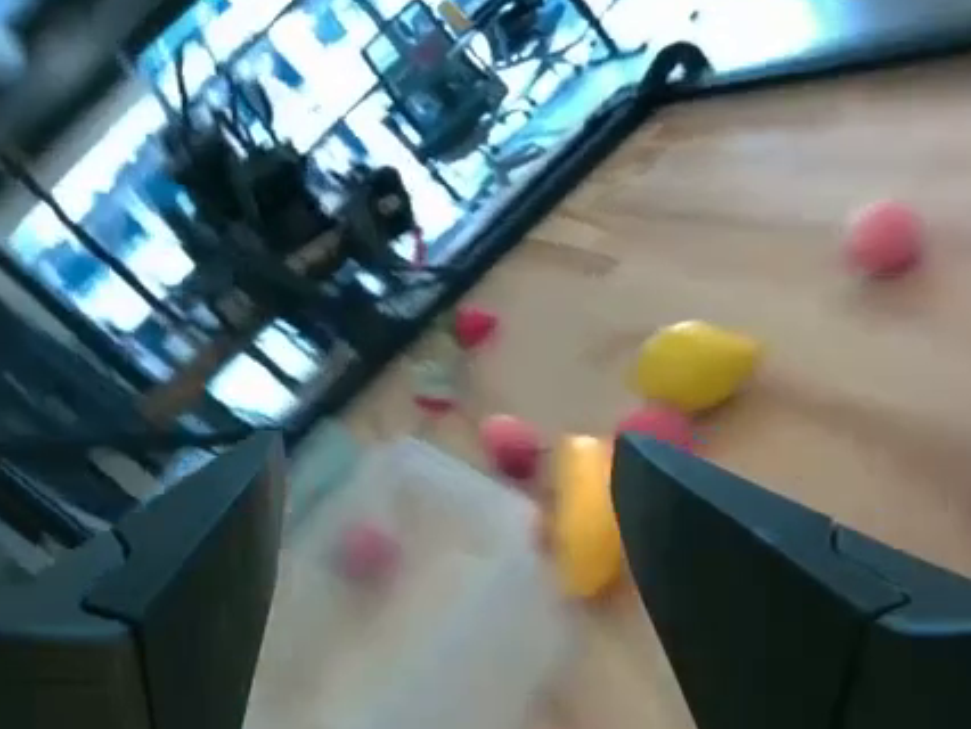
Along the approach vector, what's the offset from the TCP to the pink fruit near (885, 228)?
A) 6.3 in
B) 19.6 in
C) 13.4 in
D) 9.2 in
D)
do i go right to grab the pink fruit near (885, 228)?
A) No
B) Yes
B)
